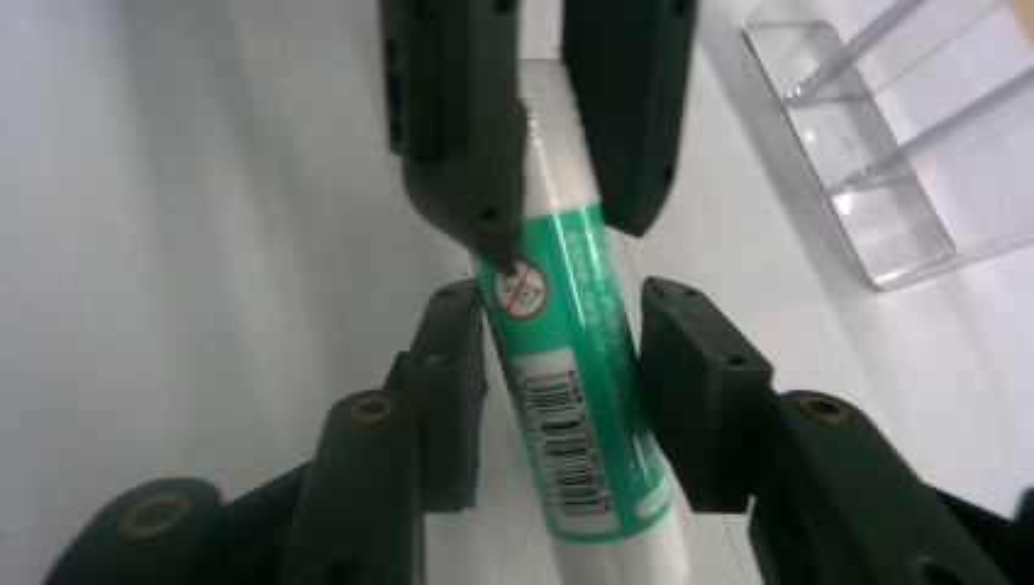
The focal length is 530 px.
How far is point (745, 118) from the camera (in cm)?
21.1
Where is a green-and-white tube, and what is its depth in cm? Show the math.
Pixel: (554, 305)
Edges: (497, 348), (625, 316)
Apparent size = sqrt((625 - 497)^2 + (348 - 316)^2) = 132 px
Actual size: about 2.0 cm
Depth = focal length * actual size / apparent size = 530 * 2.0 / 132 = 8.0 cm
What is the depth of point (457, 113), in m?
0.069
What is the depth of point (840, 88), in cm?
23.4
